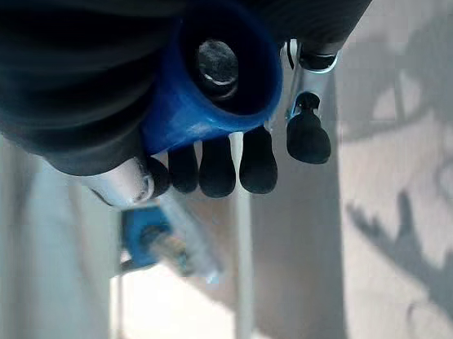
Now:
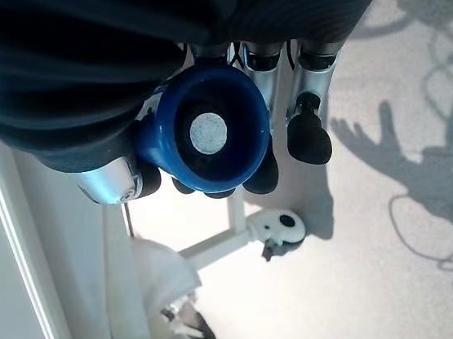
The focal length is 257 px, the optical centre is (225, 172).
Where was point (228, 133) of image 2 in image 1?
moved
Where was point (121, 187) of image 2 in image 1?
on the gripper
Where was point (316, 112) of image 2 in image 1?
on the gripper
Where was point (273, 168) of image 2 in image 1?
on the gripper
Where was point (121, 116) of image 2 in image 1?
on the gripper
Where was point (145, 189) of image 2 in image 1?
on the gripper
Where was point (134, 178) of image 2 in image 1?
on the gripper
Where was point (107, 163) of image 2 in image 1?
on the gripper
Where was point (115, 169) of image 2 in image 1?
on the gripper
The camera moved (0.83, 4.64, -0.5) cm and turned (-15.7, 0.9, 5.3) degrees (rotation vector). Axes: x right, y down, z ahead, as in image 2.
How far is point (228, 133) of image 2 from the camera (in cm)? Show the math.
In image 1: it moved, so can't triangulate
Depth by eye ~ 8.3 cm
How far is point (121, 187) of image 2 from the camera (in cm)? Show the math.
In image 1: it moves with the camera, so can't triangulate
Depth by eye ~ 9.1 cm
